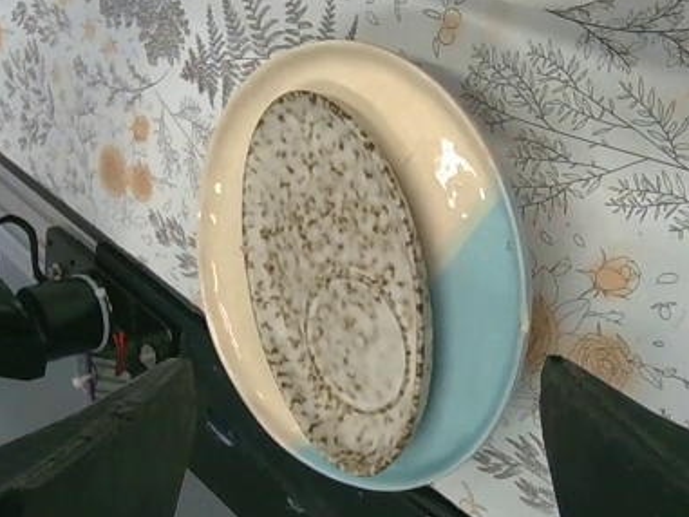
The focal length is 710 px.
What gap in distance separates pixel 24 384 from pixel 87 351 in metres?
0.226

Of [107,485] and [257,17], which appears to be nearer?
[107,485]

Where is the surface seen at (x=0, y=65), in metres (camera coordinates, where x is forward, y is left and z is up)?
(0.661, 0.312, 0.175)

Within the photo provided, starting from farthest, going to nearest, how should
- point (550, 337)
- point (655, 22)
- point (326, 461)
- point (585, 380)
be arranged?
point (326, 461) > point (550, 337) > point (655, 22) > point (585, 380)

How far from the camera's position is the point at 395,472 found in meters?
0.317

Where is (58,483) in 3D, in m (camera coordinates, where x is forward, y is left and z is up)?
(0.086, 0.035, -0.027)

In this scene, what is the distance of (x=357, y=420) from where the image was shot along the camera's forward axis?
333 mm

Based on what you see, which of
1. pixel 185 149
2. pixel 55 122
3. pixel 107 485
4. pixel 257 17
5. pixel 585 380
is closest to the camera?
pixel 107 485

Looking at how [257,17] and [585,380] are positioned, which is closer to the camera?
[585,380]

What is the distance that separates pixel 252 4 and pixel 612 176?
23.7 centimetres

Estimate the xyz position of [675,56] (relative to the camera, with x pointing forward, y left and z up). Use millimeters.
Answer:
(260, -123, 75)

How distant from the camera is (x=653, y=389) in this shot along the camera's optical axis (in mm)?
285

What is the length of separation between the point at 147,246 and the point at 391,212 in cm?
29.4

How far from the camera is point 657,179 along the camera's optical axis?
27.1cm

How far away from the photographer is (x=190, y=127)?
0.475m

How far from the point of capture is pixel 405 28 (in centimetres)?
34.3

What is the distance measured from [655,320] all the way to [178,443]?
21.3 cm

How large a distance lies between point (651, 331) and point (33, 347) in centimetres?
42.8

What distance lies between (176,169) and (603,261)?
308 mm

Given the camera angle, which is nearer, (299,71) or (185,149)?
(299,71)

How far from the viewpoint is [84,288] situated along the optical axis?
22.39 inches

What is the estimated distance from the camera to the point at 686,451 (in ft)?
0.298

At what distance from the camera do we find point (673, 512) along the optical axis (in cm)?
8.1
